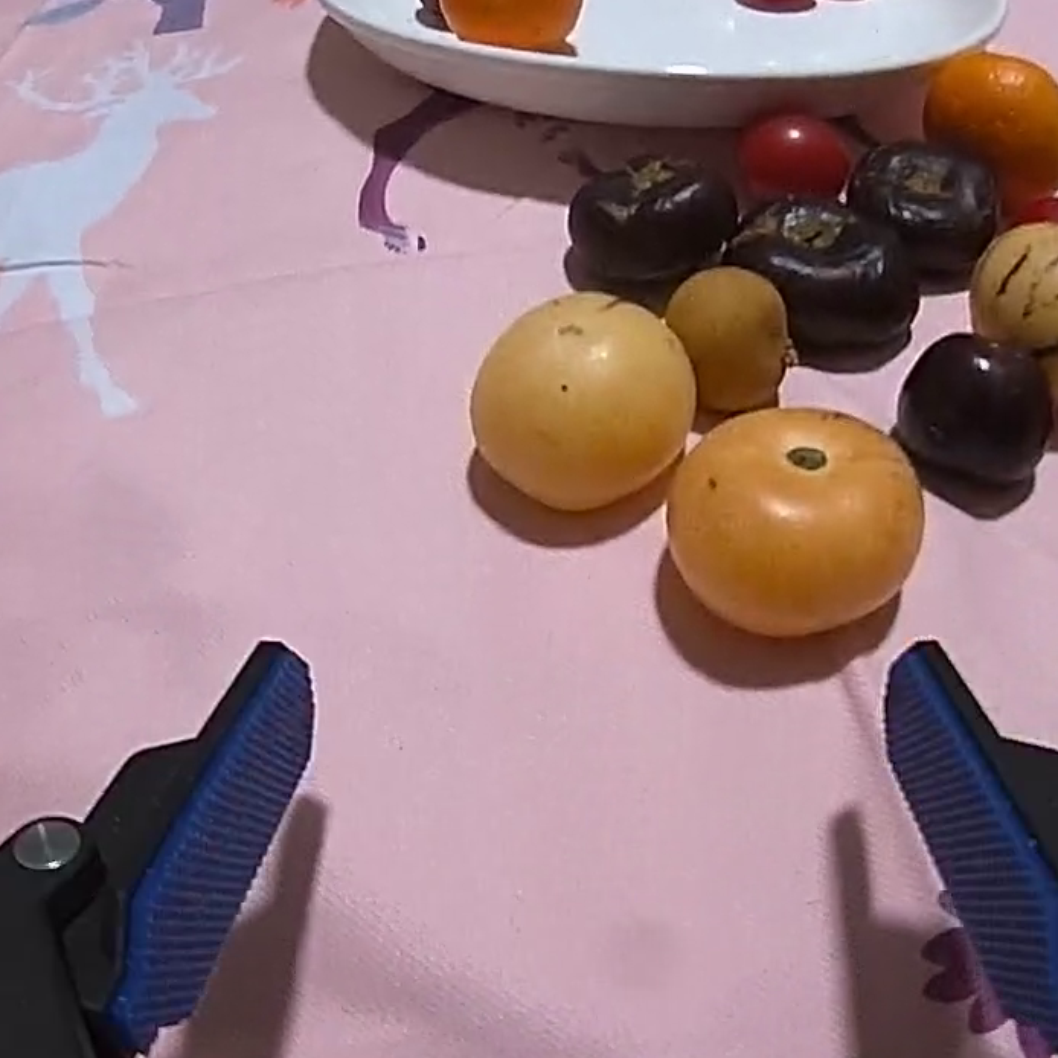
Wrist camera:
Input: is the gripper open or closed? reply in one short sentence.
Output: the gripper is open.
Input: How wide is the yellow-orange fruit located at 795,522, so I know how far to open the claw?
Output: 4.5 centimeters.
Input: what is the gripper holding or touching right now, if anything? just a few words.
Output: nothing at all
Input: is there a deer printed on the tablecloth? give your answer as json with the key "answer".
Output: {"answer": "yes"}
